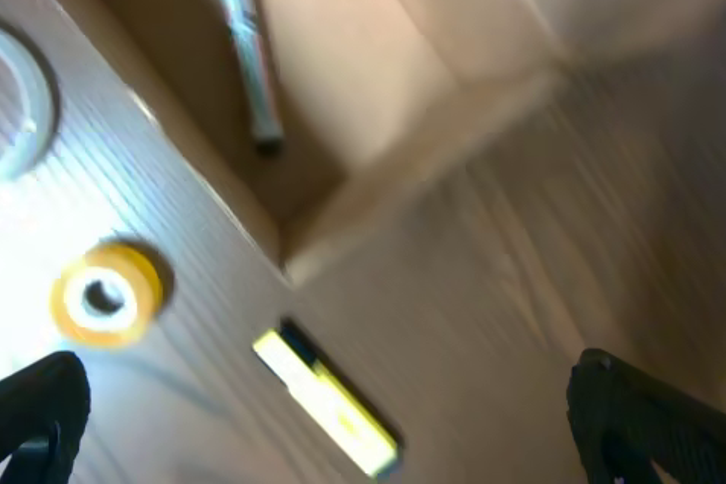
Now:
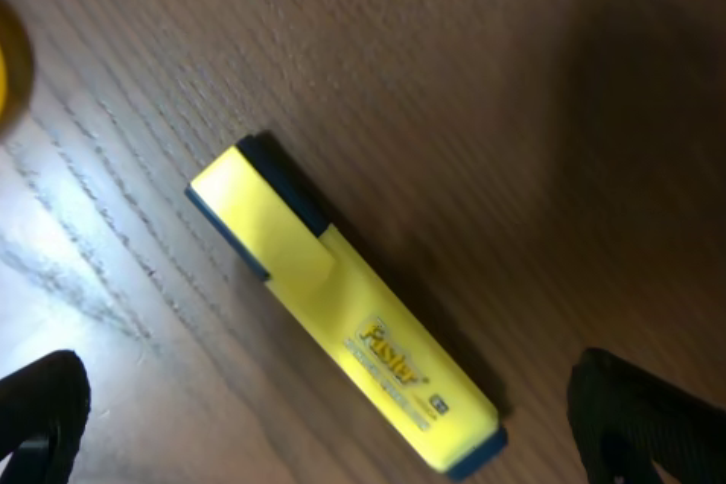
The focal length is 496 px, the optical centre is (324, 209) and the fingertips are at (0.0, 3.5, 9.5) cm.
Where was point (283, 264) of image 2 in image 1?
[295, 380]
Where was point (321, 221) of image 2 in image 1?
[313, 358]
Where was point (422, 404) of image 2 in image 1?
[363, 445]
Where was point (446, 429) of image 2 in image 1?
[375, 458]
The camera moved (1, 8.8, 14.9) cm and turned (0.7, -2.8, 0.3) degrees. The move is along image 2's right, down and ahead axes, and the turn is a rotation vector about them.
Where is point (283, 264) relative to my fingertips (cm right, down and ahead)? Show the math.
In image 1: (295, 380)
Lens distortion: small
Without the rotation = (295, 380) rotated by (-0.7, 2.8, -0.3) degrees = (320, 387)
Disparity in y = 387 - 264 = 123 px
Pixels from centre = 387 - 209 = 178 px
Depth = (focal length × move down - pixels from centre × move ahead) / disparity = (496 × 8.8 - 178 × 14.9) / 123 = (4364.8 - 2652.2) / 123 = 1712.6 / 123 = 13.9 cm
Right of the camera = (x - centre x) × depth / focal length = (283 - 324) × 13.9 / 496 = -1.1 cm
Down from the camera = (y - centre y) × depth / focal length = (264 - 209) × 13.9 / 496 = 1.5 cm
Offset = (right, down, depth) - fingertips = (-1.1, 1.5, 13.9) - (0.0, 3.5, 9.5) = (-1.1, -2.0, 4.4) cm
Would the fingertips close on that exact spot? no
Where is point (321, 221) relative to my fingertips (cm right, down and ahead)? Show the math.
In image 1: (313, 358)
Lens distortion: small
Without the rotation = (313, 358) rotated by (-0.7, 2.8, -0.3) degrees = (338, 365)
Disparity in y = 365 - 221 = 144 px
Pixels from centre = 365 - 209 = 156 px
Depth = (focal length × move down - pixels from centre × move ahead) / disparity = (496 × 8.8 - 156 × 14.9) / 144 = (4364.8 - 2324.4) / 144 = 2040.4 / 144 = 14.2 cm
Right of the camera = (x - centre x) × depth / focal length = (321 - 324) × 14.2 / 496 = -0.1 cm
Down from the camera = (y - centre y) × depth / focal length = (221 - 209) × 14.2 / 496 = 0.3 cm
Offset = (right, down, depth) - fingertips = (-0.1, 0.3, 14.2) - (0.0, 3.5, 9.5) = (-0.1, -3.2, 4.7) cm
Would the fingertips close on that exact spot? no
